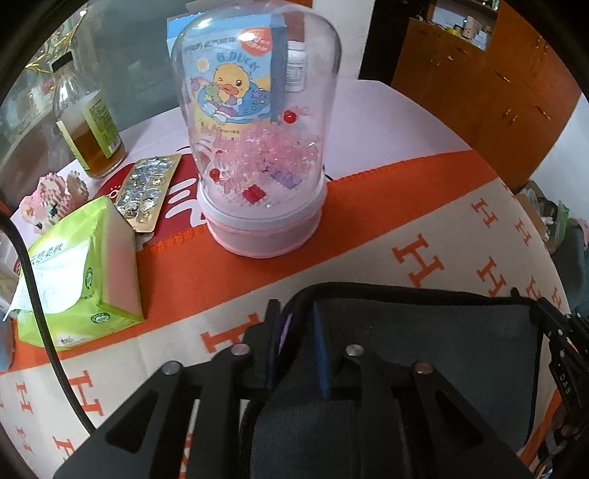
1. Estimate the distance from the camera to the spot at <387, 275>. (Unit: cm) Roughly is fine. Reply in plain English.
The spot at <387, 275> is at a depth of 18 centimetres.
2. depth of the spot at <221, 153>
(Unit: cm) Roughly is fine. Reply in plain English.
From where the picture was taken, the spot at <221, 153> is about 12 centimetres away.
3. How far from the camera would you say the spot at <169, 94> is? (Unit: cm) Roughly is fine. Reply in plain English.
From the viewpoint of this photo, the spot at <169, 94> is 34 centimetres away.
